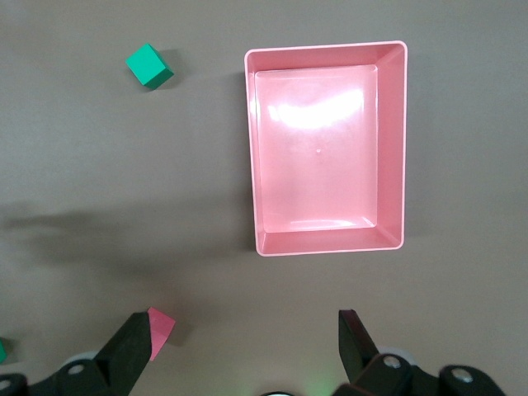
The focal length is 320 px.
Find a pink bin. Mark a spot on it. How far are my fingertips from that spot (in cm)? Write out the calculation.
Where the fingertips would meet: at (245, 315), depth: about 16.4 cm
Pink bin: at (391, 148), depth: about 53.5 cm
Ahead = object depth - fingertip depth = 53.5 - 16.4 = 37.1 cm
Right of the fingertips: about 22.1 cm
Down from the fingertips: about -14.4 cm
Total distance = sqrt(ahead^2 + right^2 + down^2) = sqrt(37.1^2 + 22.1^2 + (-14.4)^2) = 45.5 cm
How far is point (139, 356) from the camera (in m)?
0.136
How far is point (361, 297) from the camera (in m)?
0.646
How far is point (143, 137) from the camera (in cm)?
58.9
